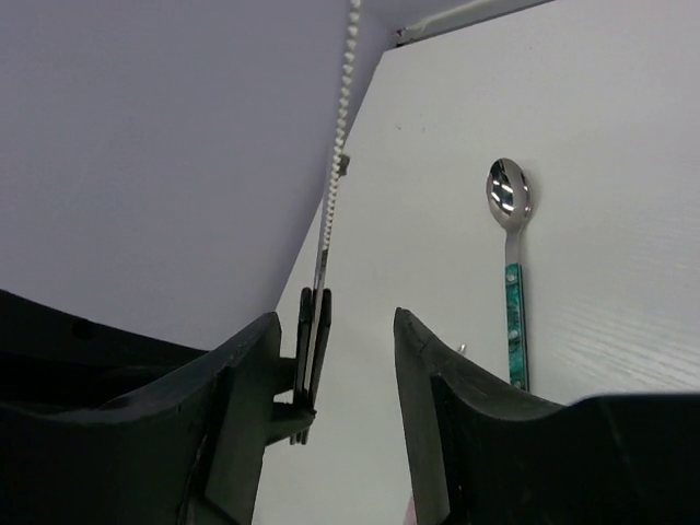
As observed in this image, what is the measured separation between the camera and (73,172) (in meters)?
0.534

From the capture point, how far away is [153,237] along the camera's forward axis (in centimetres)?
60.0

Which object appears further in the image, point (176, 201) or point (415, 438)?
point (176, 201)

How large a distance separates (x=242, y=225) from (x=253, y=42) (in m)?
0.261

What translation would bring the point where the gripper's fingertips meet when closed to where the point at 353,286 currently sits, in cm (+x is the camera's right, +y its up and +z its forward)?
(0.7, -0.6, 38.5)

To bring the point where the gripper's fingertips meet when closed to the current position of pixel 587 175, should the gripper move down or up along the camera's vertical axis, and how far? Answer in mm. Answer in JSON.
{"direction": "up", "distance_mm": 89}

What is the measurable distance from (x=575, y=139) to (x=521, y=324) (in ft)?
0.519

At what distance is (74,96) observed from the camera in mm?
517

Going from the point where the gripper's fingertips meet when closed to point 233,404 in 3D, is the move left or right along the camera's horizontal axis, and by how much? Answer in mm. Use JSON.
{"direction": "left", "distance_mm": 20}

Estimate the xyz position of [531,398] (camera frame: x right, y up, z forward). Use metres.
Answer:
(0.031, -0.023, 0.075)

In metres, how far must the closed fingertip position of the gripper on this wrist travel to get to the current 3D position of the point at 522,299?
0.232

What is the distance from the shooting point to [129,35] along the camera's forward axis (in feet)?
1.736

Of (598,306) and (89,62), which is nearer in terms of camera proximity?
(598,306)

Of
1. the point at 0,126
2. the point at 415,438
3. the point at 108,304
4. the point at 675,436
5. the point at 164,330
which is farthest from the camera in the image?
the point at 164,330

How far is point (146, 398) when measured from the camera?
7.8 cm

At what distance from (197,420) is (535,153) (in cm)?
37.9

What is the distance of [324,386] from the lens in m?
0.514

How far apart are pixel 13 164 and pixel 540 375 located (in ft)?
1.976

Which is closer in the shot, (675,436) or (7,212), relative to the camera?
(675,436)

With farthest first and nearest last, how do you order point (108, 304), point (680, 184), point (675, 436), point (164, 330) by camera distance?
point (164, 330) → point (108, 304) → point (680, 184) → point (675, 436)

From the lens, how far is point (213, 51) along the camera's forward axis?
58.2 centimetres

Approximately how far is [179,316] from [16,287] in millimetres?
202

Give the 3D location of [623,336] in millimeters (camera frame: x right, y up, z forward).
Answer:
(174, -45, 274)

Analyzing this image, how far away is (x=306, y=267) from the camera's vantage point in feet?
2.125

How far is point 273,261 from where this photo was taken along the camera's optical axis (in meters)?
0.699

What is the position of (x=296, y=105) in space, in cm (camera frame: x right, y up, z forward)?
(-8.4, 24.4, 65.7)

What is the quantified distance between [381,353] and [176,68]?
452 millimetres
